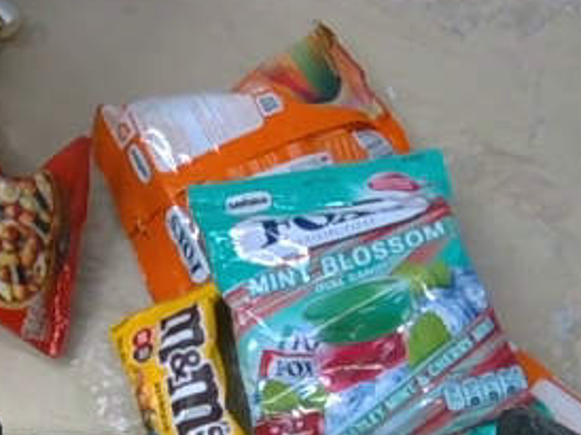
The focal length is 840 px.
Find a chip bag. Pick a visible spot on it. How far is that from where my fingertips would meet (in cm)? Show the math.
Where the fingertips would meet: pixel (247, 424), depth ≈ 15.0 cm
Chip bag: pixel (308, 111), depth ≈ 45.6 cm
Ahead = object depth - fingertip depth = 45.6 - 15.0 = 30.6 cm
Right of the fingertips ≈ 3.1 cm
Down from the fingertips ≈ -13.9 cm
Straight-line distance = √(ahead² + right² + down²) = √(30.6² + 3.1² + (-13.9)²) = 33.8 cm
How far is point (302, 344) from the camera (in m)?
0.39
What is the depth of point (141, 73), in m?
0.51
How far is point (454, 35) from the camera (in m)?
0.53
